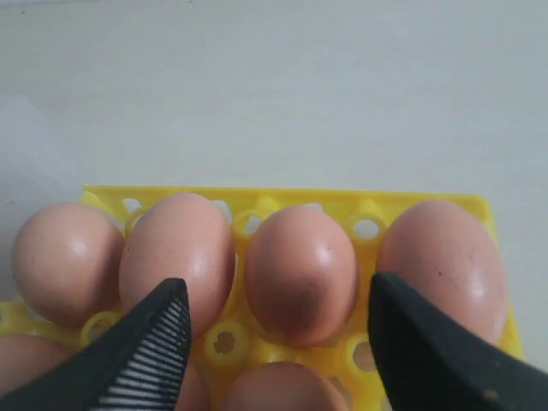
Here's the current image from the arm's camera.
The gripper tips — how far from the brown egg near [301, 273]? 1.7 centimetres
